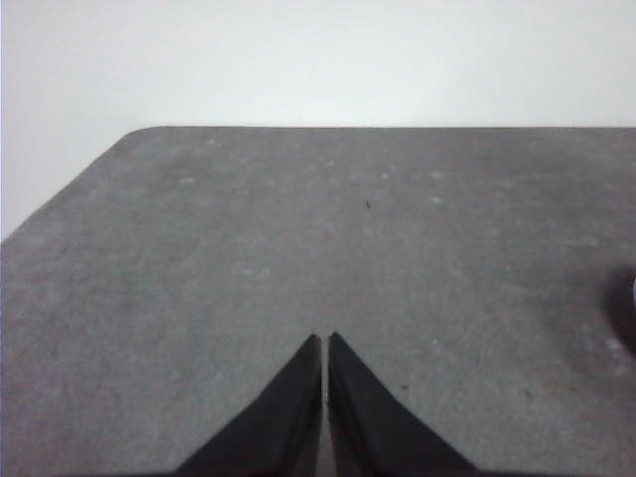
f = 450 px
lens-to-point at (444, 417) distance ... 25 centimetres
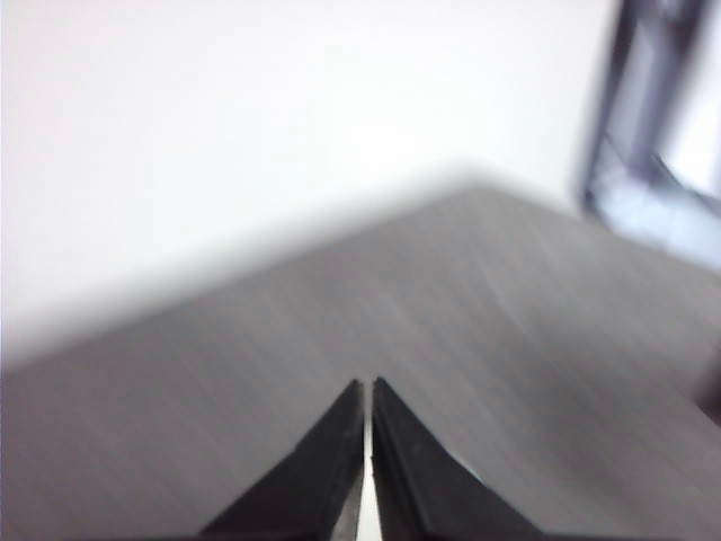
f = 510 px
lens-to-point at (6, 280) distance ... 63 centimetres
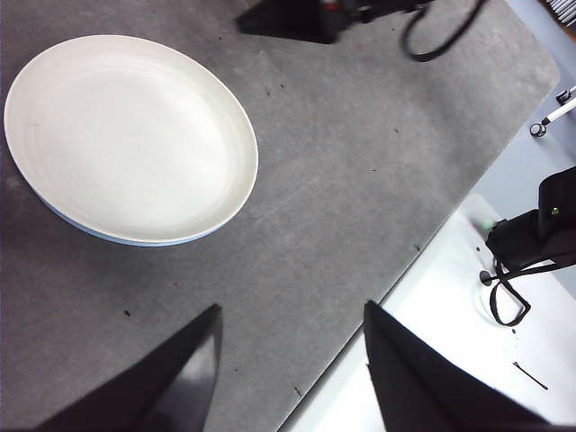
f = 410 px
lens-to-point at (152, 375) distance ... 8 centimetres
